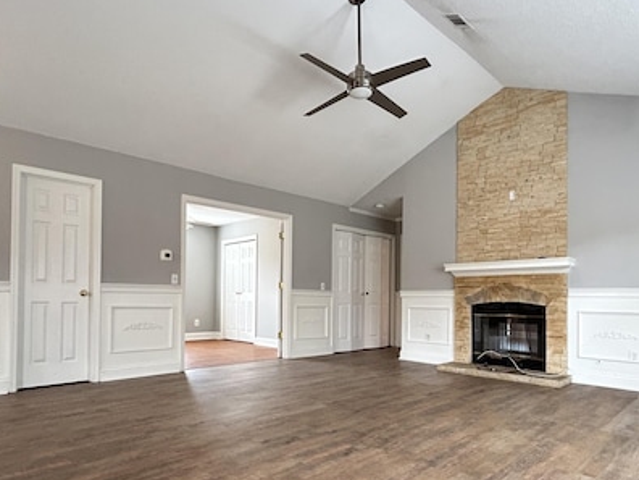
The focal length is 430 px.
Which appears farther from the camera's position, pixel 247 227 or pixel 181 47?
pixel 247 227

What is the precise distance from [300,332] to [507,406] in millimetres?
3745

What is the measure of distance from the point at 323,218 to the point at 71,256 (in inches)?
143

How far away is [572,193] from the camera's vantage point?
4.91m

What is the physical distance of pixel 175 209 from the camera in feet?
18.3

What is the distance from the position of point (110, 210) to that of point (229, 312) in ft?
16.0

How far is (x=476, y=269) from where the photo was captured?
213 inches

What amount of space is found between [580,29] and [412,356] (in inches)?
171

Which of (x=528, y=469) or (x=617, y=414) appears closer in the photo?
(x=528, y=469)

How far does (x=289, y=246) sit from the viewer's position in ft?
22.0

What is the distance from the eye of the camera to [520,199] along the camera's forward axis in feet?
17.6

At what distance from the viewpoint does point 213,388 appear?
4.29m

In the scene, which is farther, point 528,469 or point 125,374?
point 125,374

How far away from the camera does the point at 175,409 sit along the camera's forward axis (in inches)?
136

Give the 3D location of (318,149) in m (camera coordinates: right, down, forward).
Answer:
(0.02, -1.15, 6.02)

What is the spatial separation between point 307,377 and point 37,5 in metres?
4.01

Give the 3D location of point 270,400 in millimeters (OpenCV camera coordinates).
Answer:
(-428, 1445, 3759)

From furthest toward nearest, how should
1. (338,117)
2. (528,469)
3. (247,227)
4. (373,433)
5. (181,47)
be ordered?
1. (247,227)
2. (338,117)
3. (181,47)
4. (373,433)
5. (528,469)

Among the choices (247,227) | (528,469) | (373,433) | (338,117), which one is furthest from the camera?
(247,227)

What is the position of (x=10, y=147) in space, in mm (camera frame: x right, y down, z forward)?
(-2915, -821, 4525)

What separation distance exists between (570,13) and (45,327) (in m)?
5.47

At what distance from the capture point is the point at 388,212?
8114mm

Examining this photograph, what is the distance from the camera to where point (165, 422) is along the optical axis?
3089 mm
